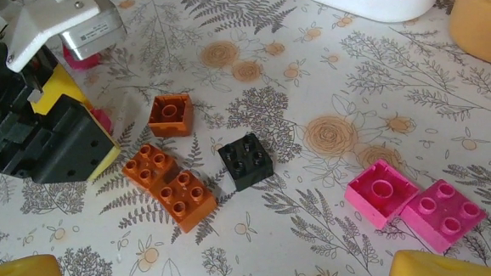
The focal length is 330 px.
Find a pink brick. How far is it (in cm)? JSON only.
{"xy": [441, 215], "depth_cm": 19.9}
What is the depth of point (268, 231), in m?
0.233
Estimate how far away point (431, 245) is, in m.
0.207
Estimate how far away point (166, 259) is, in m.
0.234
